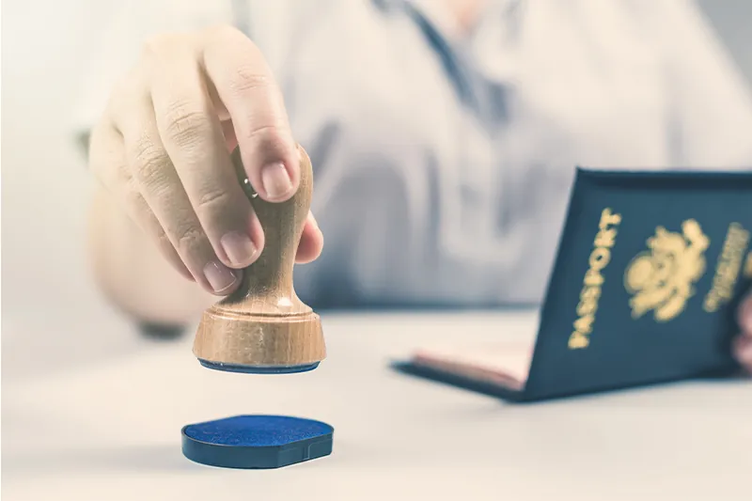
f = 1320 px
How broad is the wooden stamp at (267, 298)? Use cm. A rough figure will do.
~4 cm

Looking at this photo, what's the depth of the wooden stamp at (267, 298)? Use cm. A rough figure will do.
~49 cm

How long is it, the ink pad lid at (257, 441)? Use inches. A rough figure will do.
~2 in

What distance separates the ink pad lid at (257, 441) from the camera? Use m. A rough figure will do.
~0.51 m

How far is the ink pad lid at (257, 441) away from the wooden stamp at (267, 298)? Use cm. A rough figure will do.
~6 cm

